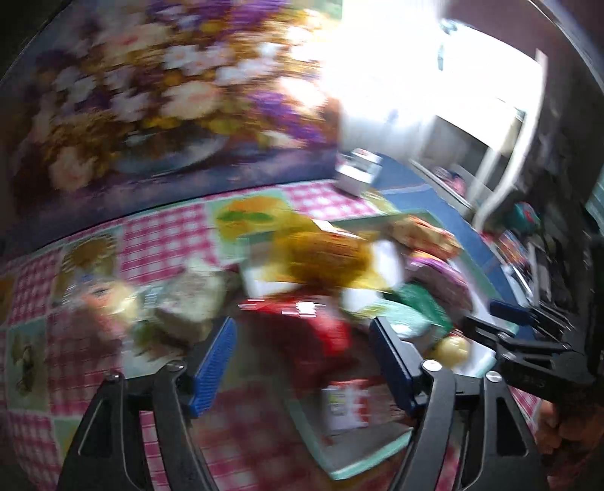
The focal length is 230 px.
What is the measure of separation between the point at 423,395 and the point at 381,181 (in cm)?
43.9

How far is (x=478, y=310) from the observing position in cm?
24.5

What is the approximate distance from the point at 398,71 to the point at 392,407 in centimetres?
60.9

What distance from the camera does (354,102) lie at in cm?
42.6

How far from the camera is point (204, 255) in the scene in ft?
0.802

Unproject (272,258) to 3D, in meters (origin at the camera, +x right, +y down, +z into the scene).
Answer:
(-0.024, -0.001, 0.194)

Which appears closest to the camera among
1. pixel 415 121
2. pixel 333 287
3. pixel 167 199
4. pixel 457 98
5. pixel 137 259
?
pixel 333 287

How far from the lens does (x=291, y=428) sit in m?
0.147

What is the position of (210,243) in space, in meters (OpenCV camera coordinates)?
(-0.105, -0.018, 0.257)

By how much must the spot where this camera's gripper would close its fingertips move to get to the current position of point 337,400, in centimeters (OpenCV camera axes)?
(2.6, 6.5, 1.1)

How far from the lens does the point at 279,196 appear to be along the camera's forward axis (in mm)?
336

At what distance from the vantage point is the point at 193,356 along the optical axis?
0.257 feet

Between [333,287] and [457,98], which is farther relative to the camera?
[457,98]

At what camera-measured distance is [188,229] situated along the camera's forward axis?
0.265m

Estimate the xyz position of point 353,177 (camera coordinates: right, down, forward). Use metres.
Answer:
(0.084, -0.131, 0.352)

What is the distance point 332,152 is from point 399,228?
0.182 meters

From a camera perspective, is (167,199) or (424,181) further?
(424,181)

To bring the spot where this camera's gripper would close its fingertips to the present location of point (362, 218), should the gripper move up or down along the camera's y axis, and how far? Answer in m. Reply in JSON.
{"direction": "up", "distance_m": 0.087}

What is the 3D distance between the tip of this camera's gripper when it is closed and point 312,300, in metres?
0.045

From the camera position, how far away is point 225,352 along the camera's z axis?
0.316 feet

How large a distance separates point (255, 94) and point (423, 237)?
0.980ft

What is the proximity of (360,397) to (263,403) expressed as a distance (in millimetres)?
76

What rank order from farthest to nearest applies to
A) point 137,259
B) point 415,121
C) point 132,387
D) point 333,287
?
1. point 415,121
2. point 137,259
3. point 333,287
4. point 132,387

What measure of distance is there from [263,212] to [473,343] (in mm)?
321

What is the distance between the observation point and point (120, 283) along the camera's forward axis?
0.562 feet

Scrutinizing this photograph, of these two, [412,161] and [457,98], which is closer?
[457,98]

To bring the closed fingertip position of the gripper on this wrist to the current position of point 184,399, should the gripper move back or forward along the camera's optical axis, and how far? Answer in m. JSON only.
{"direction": "back", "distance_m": 0.071}
